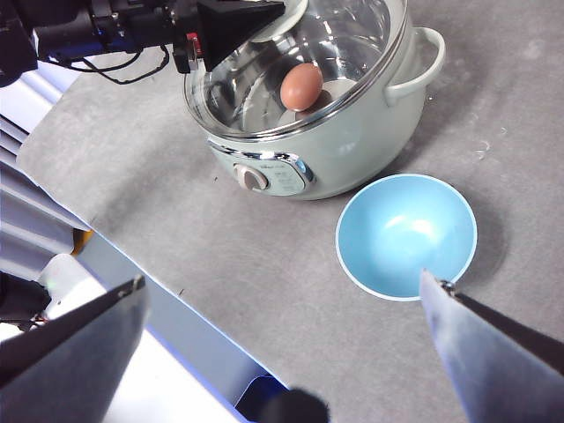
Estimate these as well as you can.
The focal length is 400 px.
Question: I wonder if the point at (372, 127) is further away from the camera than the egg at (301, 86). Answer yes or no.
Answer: no

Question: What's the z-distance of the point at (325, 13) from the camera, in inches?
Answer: Approximately 18 inches.

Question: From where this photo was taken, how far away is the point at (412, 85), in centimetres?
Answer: Roughly 34 centimetres from the viewpoint.

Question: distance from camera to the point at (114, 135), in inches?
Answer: Its depth is about 26 inches.

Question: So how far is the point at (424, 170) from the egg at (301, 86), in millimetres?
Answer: 162 millimetres

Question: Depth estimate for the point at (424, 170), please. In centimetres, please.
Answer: Approximately 43 centimetres.

